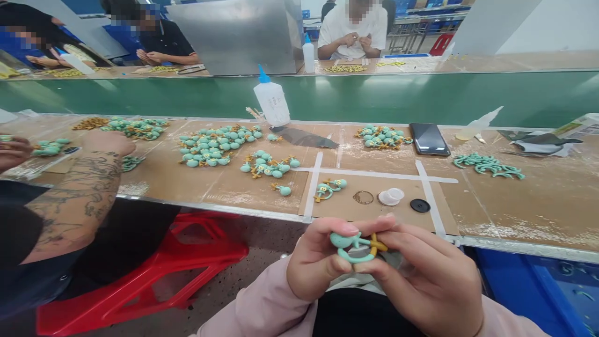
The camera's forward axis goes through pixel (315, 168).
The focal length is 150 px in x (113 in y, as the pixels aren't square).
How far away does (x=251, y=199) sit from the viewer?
1.108ft

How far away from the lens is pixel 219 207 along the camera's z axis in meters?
0.331

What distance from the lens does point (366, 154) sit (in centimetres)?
40.8

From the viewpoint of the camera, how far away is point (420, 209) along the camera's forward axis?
0.295 m

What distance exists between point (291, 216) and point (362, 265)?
206mm

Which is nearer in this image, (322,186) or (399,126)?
(322,186)

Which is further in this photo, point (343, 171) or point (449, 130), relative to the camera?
point (449, 130)

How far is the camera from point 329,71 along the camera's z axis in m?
0.891

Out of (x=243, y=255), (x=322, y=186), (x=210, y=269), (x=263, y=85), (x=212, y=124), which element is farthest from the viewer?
(x=243, y=255)

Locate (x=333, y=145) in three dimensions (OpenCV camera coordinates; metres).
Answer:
(0.054, -0.088, 0.434)

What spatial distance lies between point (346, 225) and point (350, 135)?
0.400 m

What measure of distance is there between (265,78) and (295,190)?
1.299 feet

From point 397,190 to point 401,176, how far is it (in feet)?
0.264

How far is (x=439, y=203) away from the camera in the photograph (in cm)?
30.2

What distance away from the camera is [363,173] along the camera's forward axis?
0.352 m

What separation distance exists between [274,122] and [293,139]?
4.56 inches

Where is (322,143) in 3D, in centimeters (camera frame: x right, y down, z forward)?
(2.4, -9.8, 44.2)

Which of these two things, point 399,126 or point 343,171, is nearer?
point 343,171

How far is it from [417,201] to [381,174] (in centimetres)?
9.9

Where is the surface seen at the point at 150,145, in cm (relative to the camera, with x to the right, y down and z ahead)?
(-55.9, -10.1, 50.1)

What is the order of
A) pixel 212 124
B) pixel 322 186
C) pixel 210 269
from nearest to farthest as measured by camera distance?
pixel 322 186
pixel 212 124
pixel 210 269

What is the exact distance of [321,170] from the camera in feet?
1.224

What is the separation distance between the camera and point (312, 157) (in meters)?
0.407
